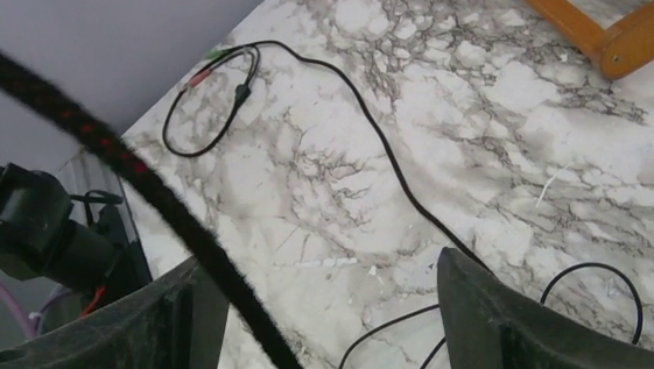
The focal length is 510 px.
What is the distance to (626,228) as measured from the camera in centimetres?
29.3

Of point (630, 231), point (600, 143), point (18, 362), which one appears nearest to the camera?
point (18, 362)

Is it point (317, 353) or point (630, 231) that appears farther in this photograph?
point (317, 353)

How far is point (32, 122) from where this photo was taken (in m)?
0.733

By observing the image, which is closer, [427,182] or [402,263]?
[402,263]

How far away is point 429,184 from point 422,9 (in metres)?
0.220

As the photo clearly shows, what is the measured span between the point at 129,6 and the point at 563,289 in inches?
26.02

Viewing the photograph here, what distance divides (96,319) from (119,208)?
56.3 centimetres

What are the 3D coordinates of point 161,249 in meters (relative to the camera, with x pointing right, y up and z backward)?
(-0.173, -0.069, -0.536)

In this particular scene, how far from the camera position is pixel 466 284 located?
0.357 feet

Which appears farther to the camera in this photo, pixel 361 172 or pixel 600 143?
pixel 361 172

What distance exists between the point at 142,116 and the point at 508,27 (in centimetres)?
51.9

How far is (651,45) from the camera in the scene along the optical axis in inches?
13.15

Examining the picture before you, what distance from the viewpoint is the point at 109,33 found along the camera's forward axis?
0.714 m

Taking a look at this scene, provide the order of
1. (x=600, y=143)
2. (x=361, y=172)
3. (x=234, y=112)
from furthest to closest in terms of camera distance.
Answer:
(x=234, y=112), (x=361, y=172), (x=600, y=143)

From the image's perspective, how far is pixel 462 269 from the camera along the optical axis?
11.8cm

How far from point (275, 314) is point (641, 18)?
13.25 inches

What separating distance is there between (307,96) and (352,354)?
11.49 inches

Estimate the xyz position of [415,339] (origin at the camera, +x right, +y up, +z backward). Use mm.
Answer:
(58, -102, -328)

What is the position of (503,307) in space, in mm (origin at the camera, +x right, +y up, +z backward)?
(33, -23, -94)

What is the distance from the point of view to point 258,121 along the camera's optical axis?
0.569 meters

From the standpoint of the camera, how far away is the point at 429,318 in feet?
1.085

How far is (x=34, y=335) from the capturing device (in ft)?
1.850
